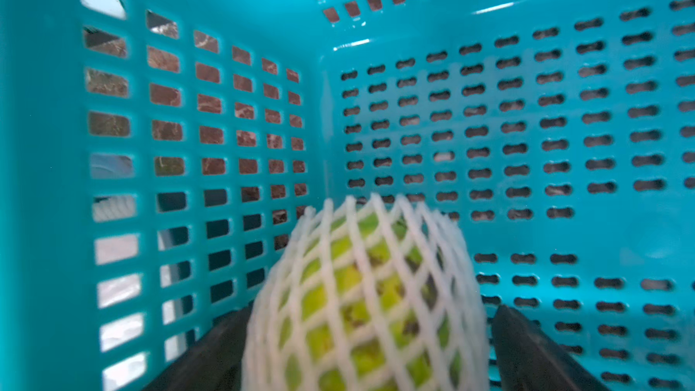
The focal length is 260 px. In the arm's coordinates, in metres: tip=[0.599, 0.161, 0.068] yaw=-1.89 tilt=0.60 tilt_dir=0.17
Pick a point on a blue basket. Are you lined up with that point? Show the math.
Blue basket: at (603, 118)
Going straight down, the gripper lands at: (393, 287)
Gap right in the picture: about 0.088 m
Gap up in the picture: about 0.074 m
Picture right, in the arm's axes = (cos(yaw), sin(yaw)) = (cos(-1.89), sin(-1.89)) = (-0.314, -0.949)
Picture up, in the arm's axes = (-sin(yaw), cos(yaw)) = (0.949, -0.314)
Move = gap right * picture right + gap up * picture up = 0.088 * (-0.314, -0.949) + 0.074 * (0.949, -0.314) = (0.043, -0.107) m
New position = tip + move = (0.599, 0.161) + (0.043, -0.107) = (0.642, 0.054) m
Distance to move = sqrt(0.043^2 + (-0.107)^2) = 0.115 m
Lined up (within 0.02 m)? 0.115 >= 0.02, so no
